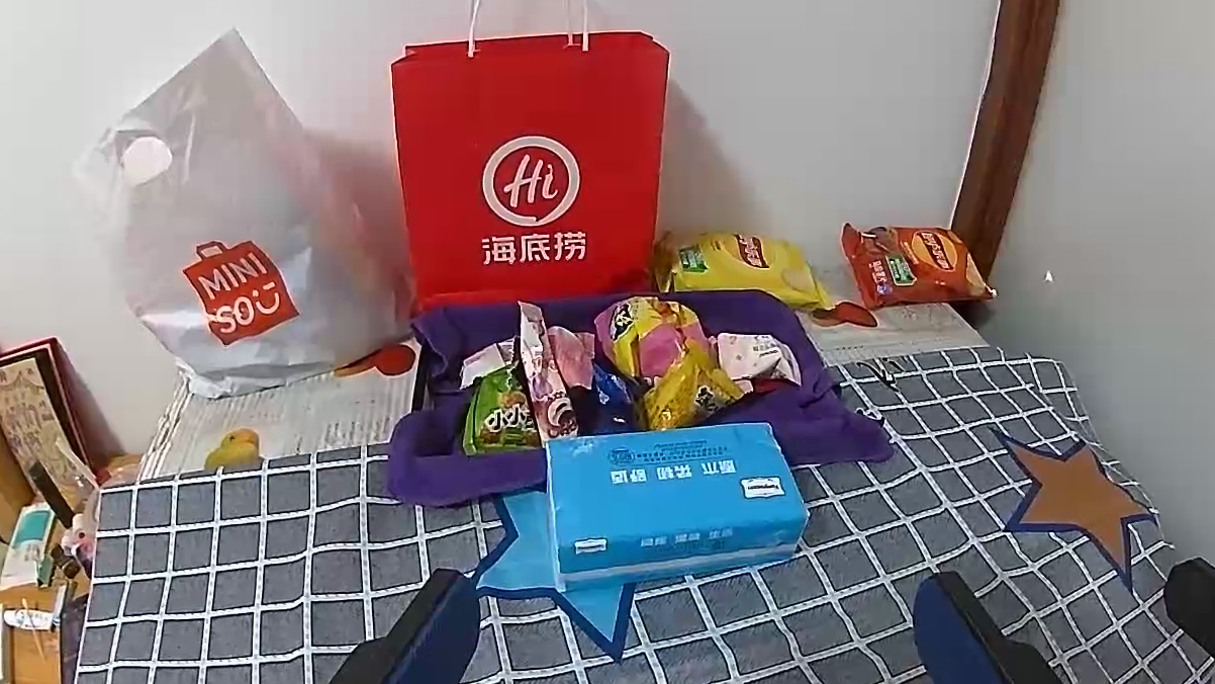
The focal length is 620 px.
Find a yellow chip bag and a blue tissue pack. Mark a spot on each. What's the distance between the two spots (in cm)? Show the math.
Yellow chip bag: at (716, 262), depth ~ 63.4 cm
Blue tissue pack: at (648, 504), depth ~ 36.5 cm
Difference across the image ~ 21.4 cm
Depth difference = 63.4 - 36.5 = 26.9 cm
Total distance = sqrt(difference across the image**2 + depth difference**2) = sqrt(21.4**2 + 26.9**2) = 34.4 cm
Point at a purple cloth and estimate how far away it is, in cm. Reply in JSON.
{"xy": [817, 426], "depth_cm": 46.7}
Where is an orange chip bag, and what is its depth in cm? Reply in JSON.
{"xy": [901, 266], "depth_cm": 70.0}
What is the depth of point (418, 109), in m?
0.421
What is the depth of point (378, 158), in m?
0.532
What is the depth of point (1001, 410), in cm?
56.7
